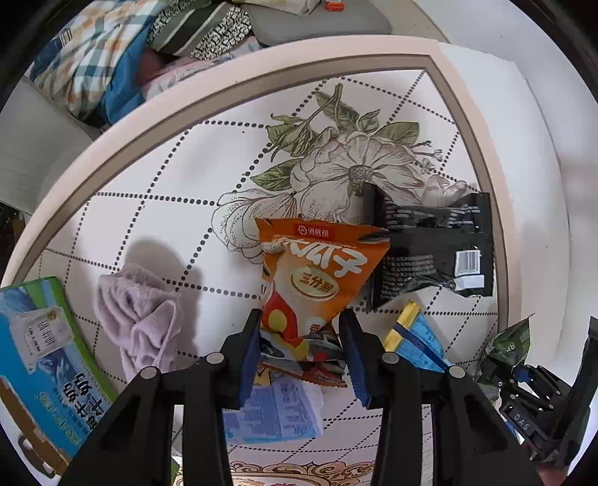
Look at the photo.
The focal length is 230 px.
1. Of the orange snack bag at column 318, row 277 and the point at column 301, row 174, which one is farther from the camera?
The point at column 301, row 174
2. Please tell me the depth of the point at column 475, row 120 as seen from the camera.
14.1 cm
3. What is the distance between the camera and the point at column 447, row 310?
15.8 cm
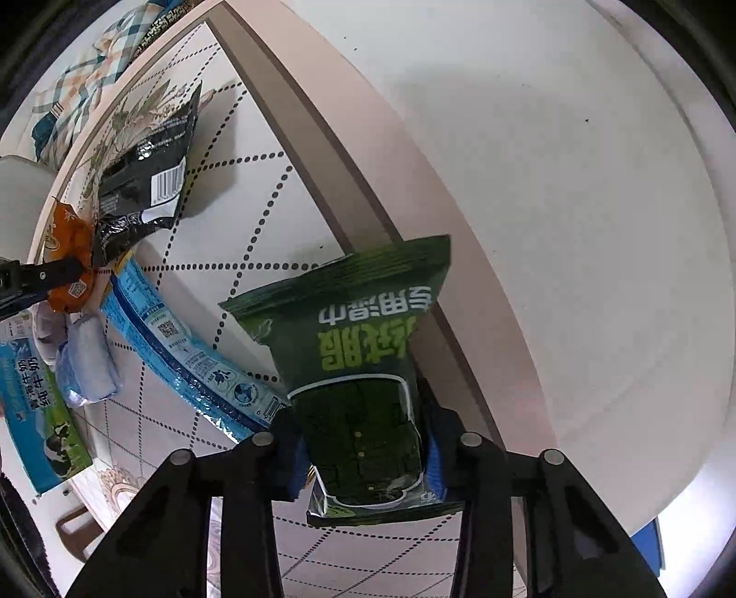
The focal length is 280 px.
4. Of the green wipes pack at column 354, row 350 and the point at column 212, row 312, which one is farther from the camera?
The point at column 212, row 312
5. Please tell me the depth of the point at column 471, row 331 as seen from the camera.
11.0 cm
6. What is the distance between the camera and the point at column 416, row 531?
13.3 cm
